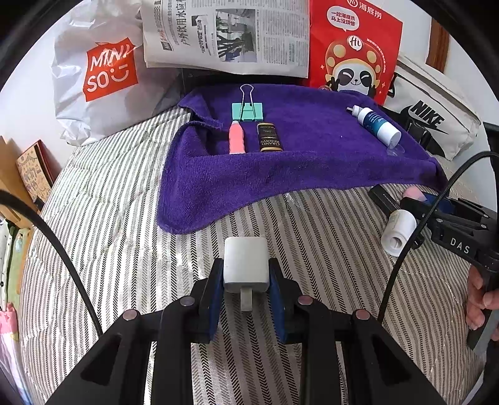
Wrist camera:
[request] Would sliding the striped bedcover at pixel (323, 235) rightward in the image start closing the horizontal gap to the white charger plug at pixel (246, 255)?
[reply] No
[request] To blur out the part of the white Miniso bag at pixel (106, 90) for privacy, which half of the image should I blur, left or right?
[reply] Left
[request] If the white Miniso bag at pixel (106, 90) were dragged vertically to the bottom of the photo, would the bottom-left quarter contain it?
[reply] Yes
